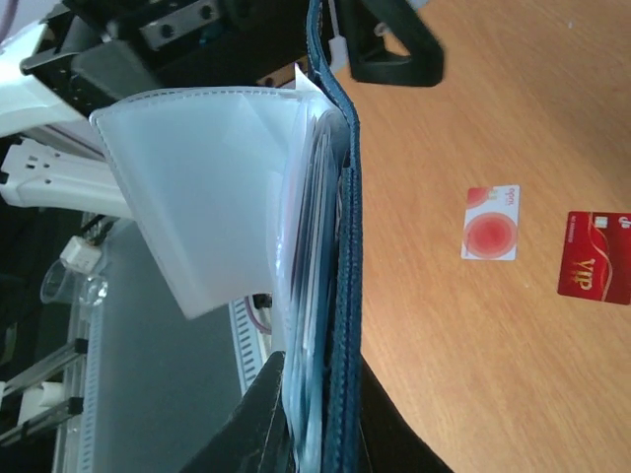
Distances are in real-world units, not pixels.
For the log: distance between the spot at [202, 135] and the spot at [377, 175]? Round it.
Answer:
Around 42 centimeters.
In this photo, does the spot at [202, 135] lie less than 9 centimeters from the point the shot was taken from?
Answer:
No
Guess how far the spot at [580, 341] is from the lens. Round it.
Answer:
Approximately 34 centimeters.
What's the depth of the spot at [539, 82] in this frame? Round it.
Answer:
44 centimeters.
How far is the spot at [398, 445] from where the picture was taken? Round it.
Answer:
5 centimeters or so.
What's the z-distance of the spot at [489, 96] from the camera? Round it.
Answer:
The spot at [489, 96] sits about 47 centimeters away.
